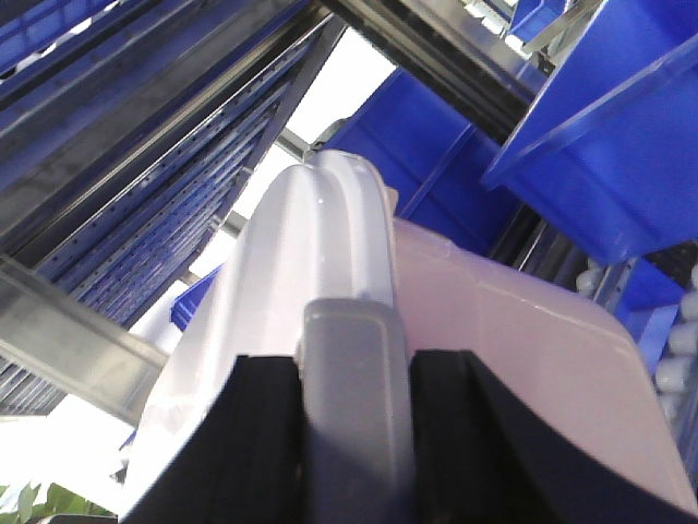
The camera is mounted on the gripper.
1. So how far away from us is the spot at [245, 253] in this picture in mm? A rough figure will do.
171
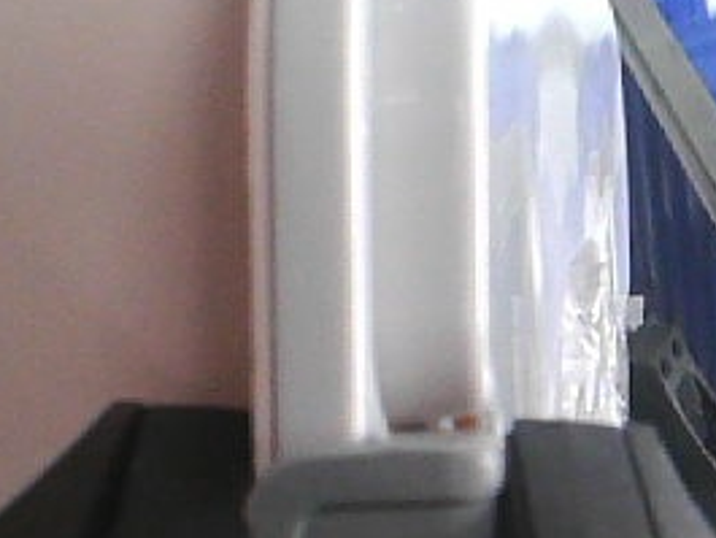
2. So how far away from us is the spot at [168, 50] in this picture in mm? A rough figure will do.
121
